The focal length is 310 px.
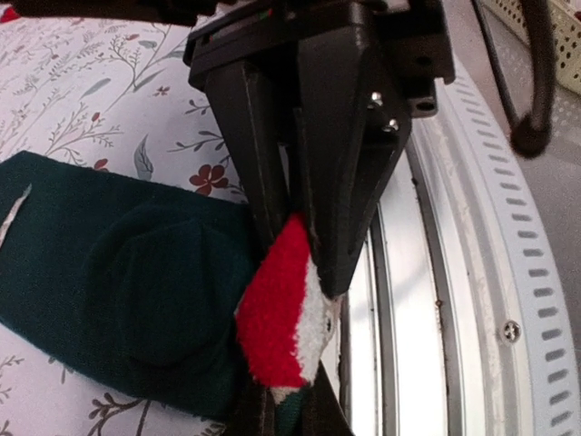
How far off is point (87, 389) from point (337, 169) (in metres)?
0.119

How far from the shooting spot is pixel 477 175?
0.504 ft

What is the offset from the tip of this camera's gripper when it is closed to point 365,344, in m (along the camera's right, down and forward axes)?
(0.029, -0.003, 0.014)

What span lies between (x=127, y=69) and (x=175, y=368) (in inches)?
7.87

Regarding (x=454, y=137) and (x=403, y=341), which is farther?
(x=454, y=137)

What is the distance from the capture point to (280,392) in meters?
0.067

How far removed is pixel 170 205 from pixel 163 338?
0.053 meters

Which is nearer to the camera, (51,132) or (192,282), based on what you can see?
(192,282)

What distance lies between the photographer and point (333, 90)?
0.077m

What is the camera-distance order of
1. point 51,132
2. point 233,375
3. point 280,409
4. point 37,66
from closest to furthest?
point 280,409, point 233,375, point 51,132, point 37,66

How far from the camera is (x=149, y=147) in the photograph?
0.485 feet

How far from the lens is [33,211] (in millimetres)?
113

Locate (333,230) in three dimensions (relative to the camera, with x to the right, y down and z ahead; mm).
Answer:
(13, 5, 87)

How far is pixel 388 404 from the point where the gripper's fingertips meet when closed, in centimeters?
4.2

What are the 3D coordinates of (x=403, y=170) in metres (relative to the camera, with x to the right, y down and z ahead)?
(0.060, -0.023, 0.153)

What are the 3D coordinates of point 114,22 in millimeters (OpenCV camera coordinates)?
(-170, -188, 231)

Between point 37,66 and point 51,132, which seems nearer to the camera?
point 51,132

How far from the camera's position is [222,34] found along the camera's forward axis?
0.324 ft

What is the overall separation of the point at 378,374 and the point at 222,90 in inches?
4.53

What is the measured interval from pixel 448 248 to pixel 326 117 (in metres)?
0.092

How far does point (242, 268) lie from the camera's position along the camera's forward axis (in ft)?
0.344

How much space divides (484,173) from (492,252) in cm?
5.2

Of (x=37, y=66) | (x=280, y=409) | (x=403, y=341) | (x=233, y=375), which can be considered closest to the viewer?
(x=280, y=409)

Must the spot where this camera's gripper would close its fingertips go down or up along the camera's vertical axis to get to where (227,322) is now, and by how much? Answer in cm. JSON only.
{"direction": "up", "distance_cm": 1.7}

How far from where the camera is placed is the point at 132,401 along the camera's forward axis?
8.8cm

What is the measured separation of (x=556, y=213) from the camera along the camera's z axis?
14.6cm

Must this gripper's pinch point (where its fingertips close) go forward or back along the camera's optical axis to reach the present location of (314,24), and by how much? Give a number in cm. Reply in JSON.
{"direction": "back", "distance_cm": 1.7}
